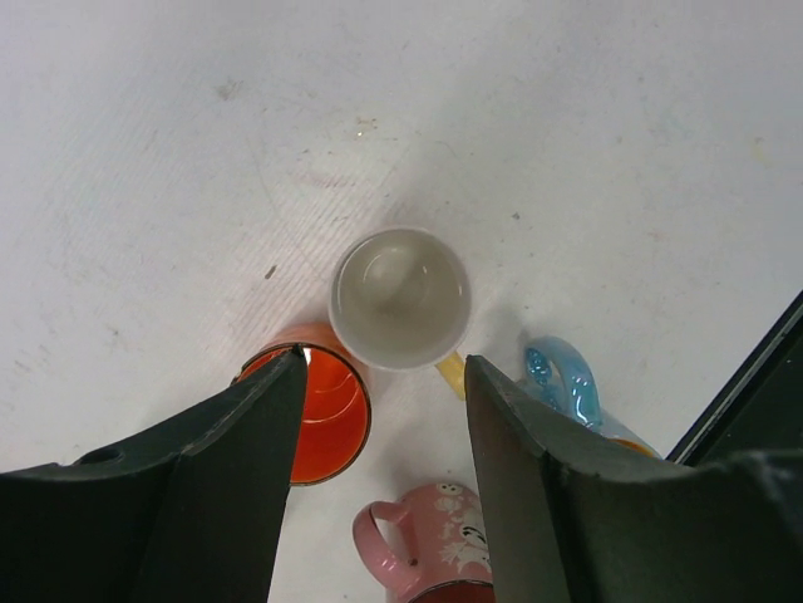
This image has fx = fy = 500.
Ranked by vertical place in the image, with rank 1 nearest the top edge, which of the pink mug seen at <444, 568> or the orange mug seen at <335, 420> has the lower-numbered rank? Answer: The orange mug.
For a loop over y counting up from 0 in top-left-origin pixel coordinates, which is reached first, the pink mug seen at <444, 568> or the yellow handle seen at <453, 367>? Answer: The yellow handle.
